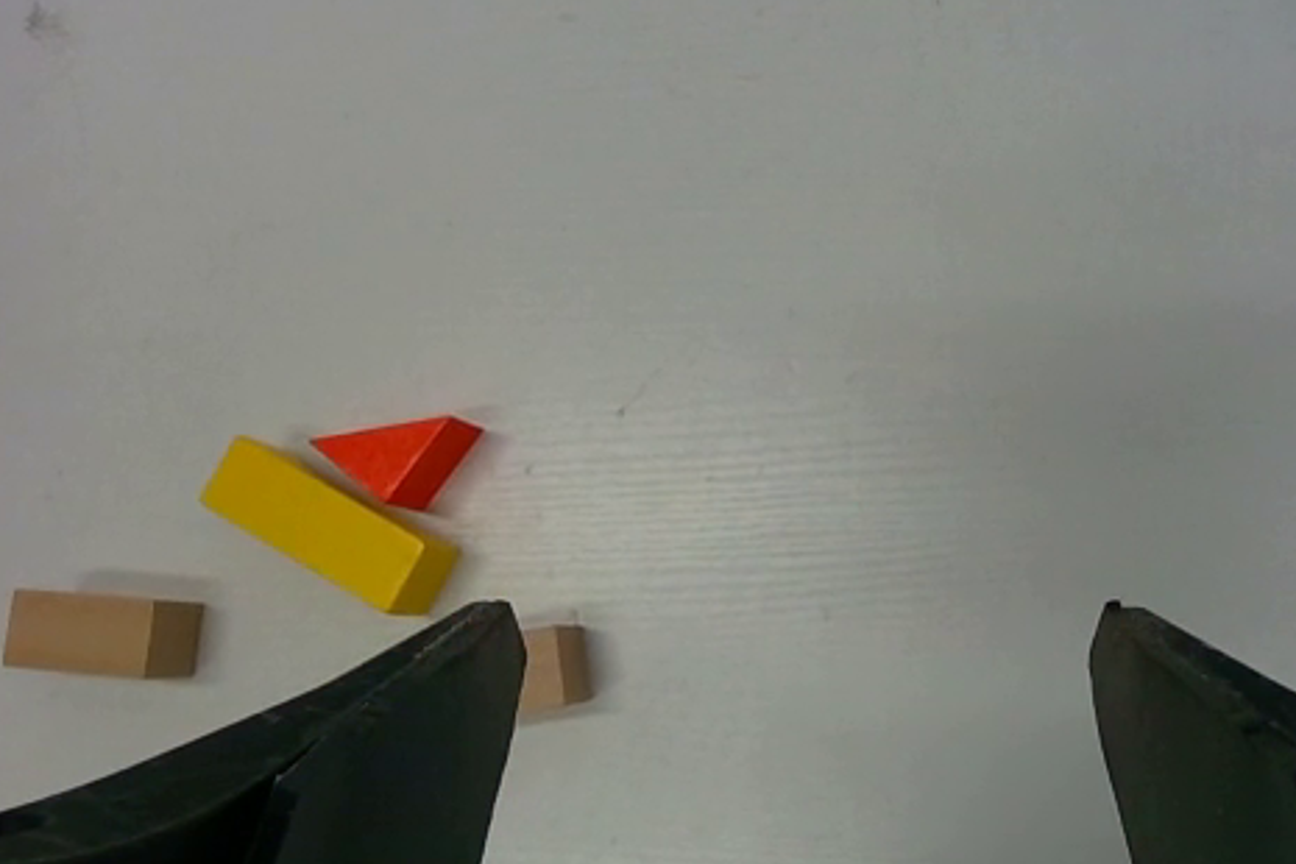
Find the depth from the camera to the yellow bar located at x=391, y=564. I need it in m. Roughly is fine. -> 0.33 metres
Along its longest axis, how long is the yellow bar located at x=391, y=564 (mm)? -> 78 millimetres
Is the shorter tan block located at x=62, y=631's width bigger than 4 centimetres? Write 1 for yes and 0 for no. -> 0
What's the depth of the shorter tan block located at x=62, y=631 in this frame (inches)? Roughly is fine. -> 13 inches
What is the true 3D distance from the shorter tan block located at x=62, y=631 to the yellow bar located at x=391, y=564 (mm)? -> 111 millimetres
